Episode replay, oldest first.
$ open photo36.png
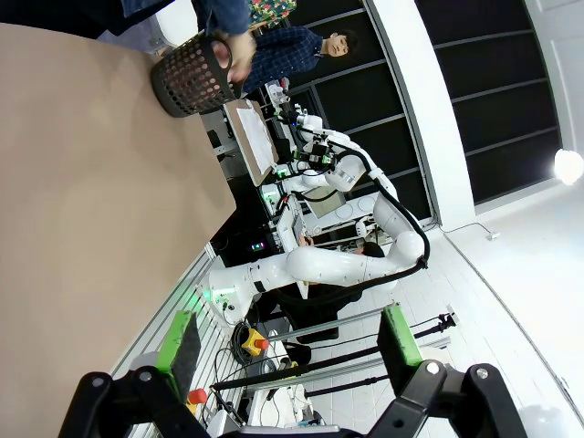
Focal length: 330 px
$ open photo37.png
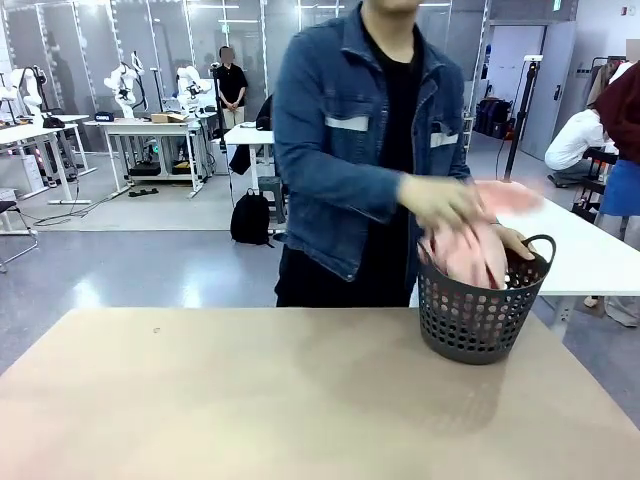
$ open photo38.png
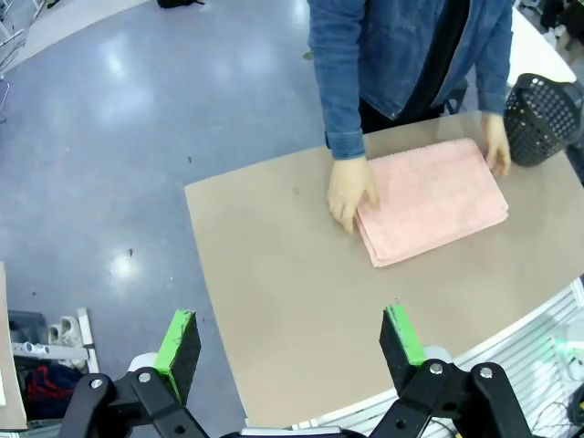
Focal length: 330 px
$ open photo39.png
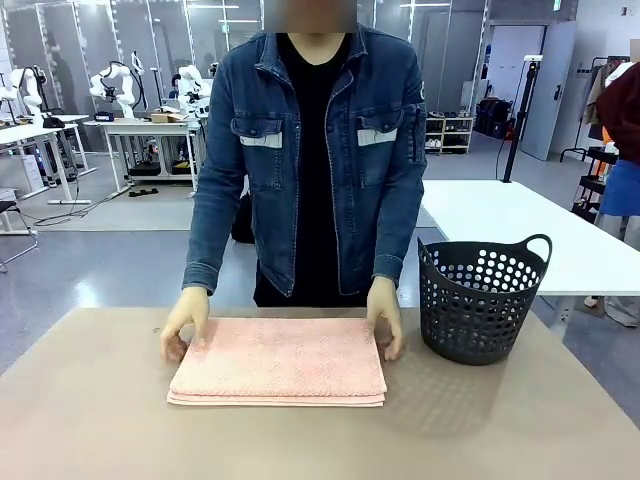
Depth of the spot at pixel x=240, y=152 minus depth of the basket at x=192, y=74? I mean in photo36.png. roughly 125.4 centimeters
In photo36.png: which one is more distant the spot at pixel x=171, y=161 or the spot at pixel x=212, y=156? the spot at pixel x=212, y=156
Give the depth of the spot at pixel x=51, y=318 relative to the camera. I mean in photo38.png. roughly 149.2 centimeters
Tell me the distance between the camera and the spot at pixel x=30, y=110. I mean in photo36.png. roughly 37.9 centimeters
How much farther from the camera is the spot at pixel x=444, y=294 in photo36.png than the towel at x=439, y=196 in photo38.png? 248.2 centimeters
